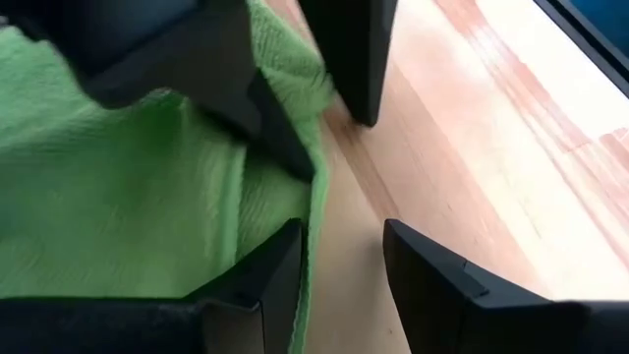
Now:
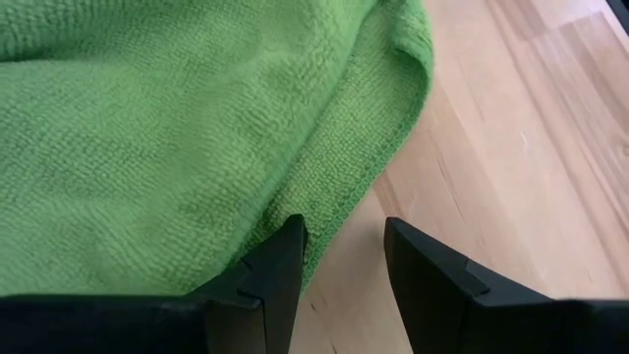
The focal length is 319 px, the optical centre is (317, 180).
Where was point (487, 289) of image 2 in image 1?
on the gripper
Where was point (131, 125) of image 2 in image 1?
hidden
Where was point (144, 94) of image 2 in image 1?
hidden
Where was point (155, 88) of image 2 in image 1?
hidden
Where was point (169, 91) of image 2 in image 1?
hidden
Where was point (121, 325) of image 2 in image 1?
on the gripper
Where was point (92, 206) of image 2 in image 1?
out of view
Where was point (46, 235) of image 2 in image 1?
out of view
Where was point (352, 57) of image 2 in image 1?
hidden
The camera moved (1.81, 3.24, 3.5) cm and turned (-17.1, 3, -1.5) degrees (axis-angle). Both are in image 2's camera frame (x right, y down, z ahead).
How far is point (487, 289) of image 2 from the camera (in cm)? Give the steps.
Same point in image 1: it moves with the camera, so can't triangulate
Depth by eye ≈ 6.0 cm
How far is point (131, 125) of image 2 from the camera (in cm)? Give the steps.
Same point in image 1: hidden, so can't triangulate
Depth by eye ≈ 10.7 cm
